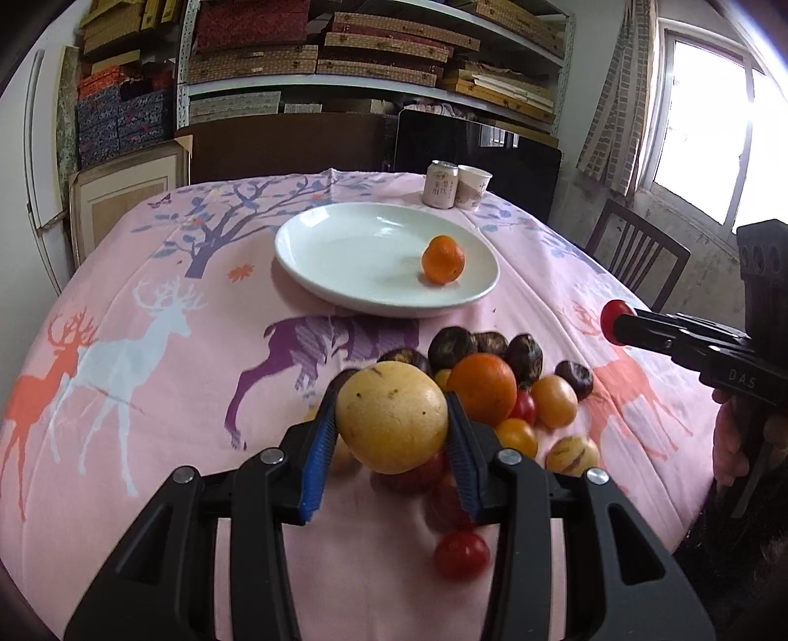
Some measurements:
Question: If the red tomato seen at (614,308) should be pushed toward the pale yellow round fruit seen at (392,412), do the fingers go on its left or right side in the camera image?
Answer: Right

Question: If you cut the photo vertically between the red tomato seen at (614,308) and the pale yellow round fruit seen at (392,412), would the pale yellow round fruit seen at (392,412) be on the left-hand piece?
Answer: Yes

Question: Splitting the photo down the middle, which half would be safe to throw away if the part of the pink deer-print cloth seen at (181,348) is needed, left or right?
Answer: Right

Question: In top-left-origin pixel coordinates, would checking whether the y of the pale yellow round fruit seen at (392,412) exceeds the y of the paper cup return true?
Answer: Yes

